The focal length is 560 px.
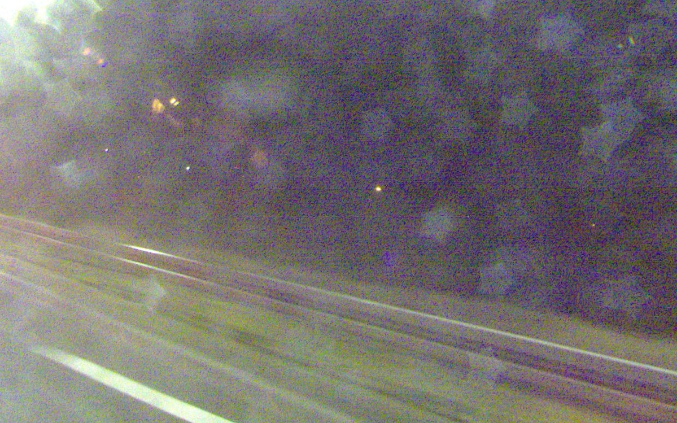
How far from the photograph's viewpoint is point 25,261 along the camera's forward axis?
9.58 meters

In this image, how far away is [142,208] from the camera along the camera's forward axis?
21871 mm

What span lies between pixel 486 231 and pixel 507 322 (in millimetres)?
6450

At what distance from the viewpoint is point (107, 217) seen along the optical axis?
74.8ft

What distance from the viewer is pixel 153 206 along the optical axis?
2353 cm

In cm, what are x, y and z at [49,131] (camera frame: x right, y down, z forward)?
(-1285, -341, 2395)

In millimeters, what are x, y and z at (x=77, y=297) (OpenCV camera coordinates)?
(-3577, 1128, 7370)

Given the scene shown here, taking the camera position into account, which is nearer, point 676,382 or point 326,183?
point 676,382

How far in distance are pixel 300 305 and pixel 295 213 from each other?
1615 centimetres

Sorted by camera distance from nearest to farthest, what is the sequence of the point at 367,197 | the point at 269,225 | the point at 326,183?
the point at 367,197 < the point at 269,225 < the point at 326,183

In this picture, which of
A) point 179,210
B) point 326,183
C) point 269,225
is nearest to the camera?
point 269,225

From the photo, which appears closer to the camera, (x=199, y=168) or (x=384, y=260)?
(x=384, y=260)

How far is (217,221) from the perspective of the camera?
21.4 meters

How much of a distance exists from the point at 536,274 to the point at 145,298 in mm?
10368

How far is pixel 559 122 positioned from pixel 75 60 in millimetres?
11502

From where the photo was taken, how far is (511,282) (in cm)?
1492

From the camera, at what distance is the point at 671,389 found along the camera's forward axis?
699 cm

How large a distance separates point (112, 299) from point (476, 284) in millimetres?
10193

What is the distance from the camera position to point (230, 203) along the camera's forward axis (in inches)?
879

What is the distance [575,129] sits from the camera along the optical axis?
50.5ft

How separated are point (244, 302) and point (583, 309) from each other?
10540mm

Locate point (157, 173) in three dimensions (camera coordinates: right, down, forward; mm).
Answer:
(-8377, -1686, 25282)

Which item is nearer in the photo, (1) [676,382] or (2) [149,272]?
(2) [149,272]
